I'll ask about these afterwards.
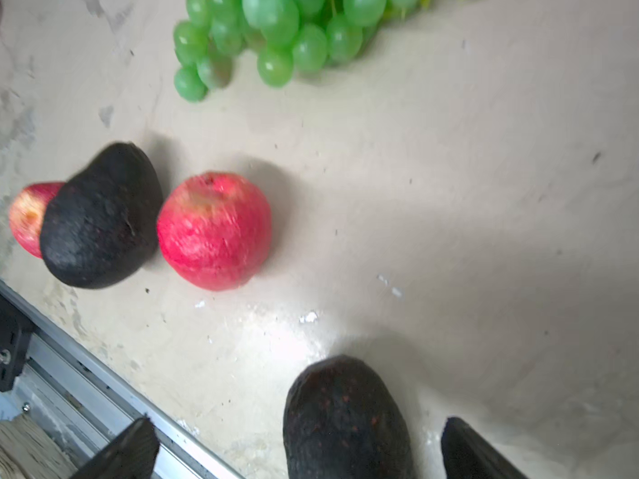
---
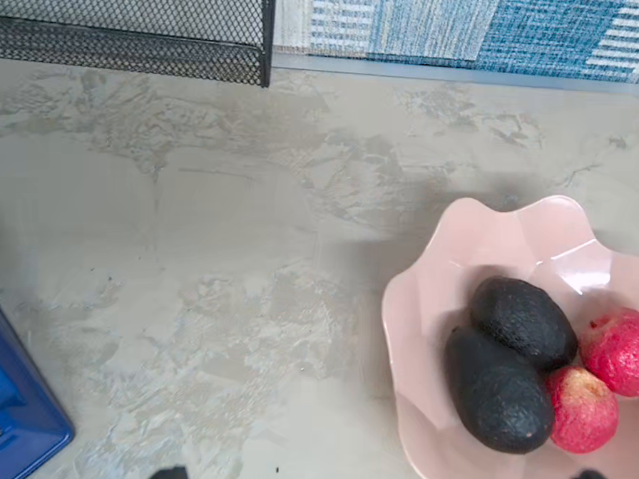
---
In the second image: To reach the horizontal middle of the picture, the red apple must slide left.
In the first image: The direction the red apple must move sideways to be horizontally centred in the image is right.
